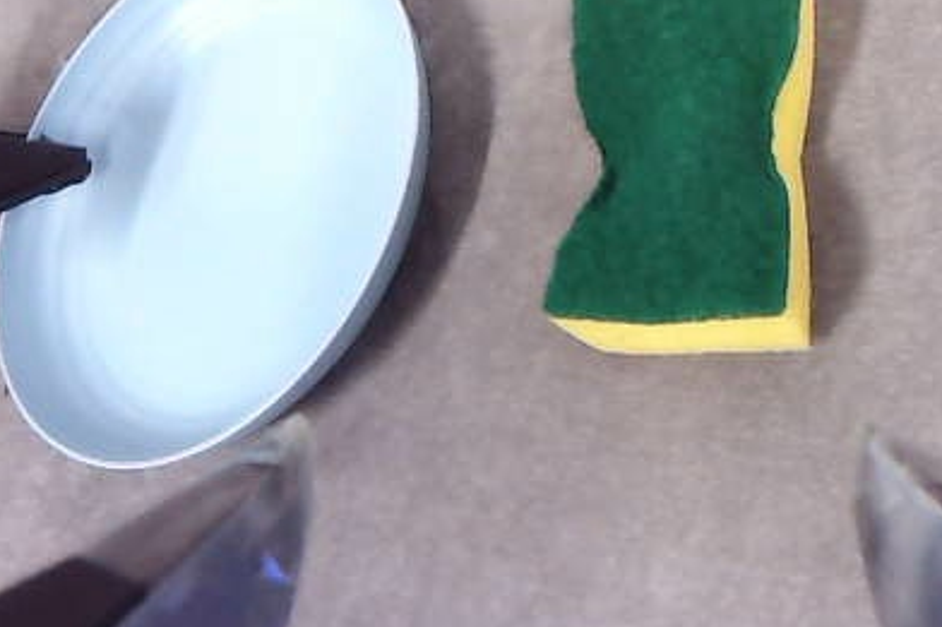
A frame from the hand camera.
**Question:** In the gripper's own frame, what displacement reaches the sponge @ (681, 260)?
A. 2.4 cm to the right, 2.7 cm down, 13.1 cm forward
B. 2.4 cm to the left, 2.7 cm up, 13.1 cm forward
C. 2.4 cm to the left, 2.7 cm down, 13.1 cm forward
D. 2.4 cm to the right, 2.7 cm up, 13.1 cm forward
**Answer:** A

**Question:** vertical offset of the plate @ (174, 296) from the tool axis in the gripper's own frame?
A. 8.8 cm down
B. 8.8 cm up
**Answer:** A

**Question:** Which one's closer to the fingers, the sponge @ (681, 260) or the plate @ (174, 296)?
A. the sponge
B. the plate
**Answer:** A

